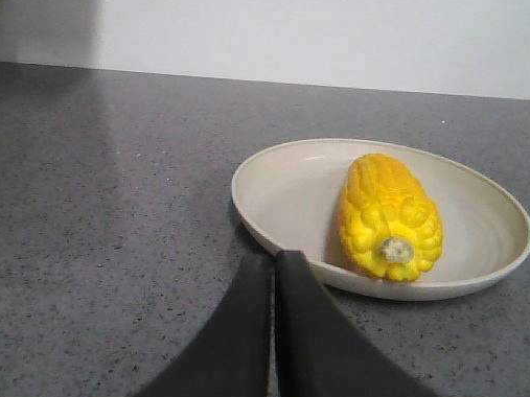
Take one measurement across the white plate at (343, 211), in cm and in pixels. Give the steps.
Actual span ≈ 18.3 cm
Endpoints: (231, 186), (528, 252)
Span in pixels = √((528 - 231)² + (252 - 186)²) = 304 px
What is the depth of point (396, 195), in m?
0.290
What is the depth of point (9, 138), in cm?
45.9
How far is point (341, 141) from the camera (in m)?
0.440
